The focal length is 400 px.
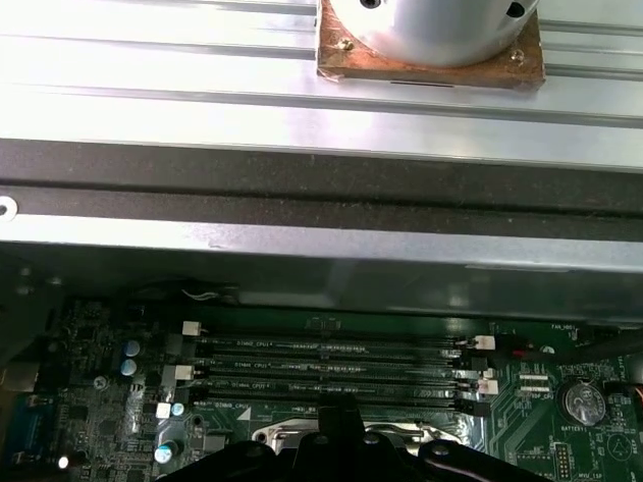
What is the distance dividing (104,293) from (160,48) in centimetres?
18.2

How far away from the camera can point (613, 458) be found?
196mm

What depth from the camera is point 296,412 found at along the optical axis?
0.647 ft

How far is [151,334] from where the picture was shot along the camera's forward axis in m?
0.207

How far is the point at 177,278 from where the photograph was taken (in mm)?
169

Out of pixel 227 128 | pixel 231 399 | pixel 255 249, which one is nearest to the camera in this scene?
pixel 255 249

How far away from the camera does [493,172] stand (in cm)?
7.1

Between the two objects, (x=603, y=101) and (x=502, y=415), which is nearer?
(x=502, y=415)

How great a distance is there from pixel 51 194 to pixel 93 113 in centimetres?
23.4

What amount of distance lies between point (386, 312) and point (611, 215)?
14.2 centimetres

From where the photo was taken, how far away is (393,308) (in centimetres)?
20.0

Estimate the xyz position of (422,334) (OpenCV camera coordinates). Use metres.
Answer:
(0.053, 0.049, 0.209)

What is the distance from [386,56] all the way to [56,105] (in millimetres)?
223

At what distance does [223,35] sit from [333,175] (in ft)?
0.869

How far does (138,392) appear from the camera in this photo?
0.198m

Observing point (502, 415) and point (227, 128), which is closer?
point (502, 415)

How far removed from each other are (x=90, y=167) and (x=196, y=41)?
0.834 ft

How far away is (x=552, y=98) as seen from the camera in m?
0.280

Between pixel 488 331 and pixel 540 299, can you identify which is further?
pixel 488 331

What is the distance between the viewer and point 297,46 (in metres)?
0.285

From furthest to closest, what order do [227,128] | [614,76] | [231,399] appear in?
[614,76]
[227,128]
[231,399]

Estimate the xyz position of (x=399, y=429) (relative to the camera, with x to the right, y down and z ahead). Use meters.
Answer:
(0.038, 0.092, 0.195)

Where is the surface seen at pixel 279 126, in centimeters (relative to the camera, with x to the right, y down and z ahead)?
(-2.8, -7.6, 26.7)
